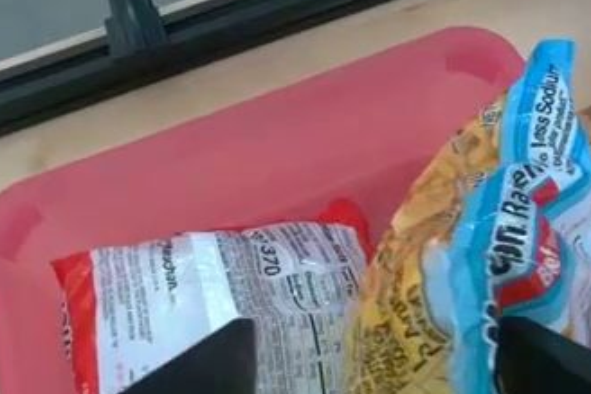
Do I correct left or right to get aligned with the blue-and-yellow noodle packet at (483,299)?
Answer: For the blue-and-yellow noodle packet at (483,299), it's right.
